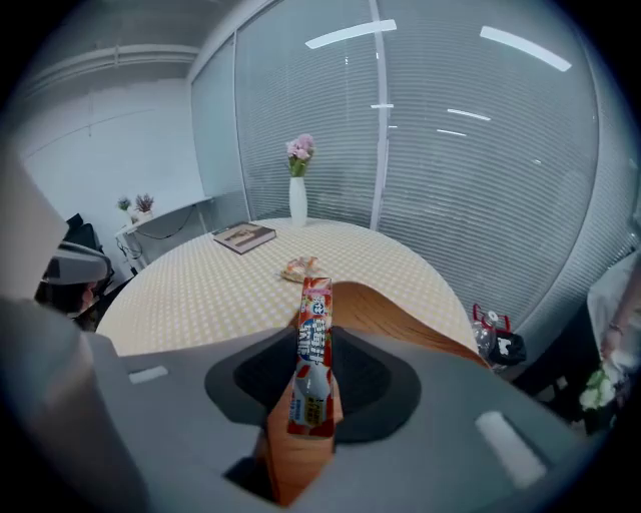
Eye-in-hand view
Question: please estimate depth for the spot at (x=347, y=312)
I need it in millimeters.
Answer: 207 millimeters

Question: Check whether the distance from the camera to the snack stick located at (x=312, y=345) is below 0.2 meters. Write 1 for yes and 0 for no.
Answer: 1

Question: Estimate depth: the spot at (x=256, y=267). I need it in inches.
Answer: 15.8 inches

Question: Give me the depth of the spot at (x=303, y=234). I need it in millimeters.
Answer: 577 millimeters

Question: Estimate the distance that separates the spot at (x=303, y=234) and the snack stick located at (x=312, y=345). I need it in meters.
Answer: 0.495 meters

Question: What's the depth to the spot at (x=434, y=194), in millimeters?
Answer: 521 millimeters

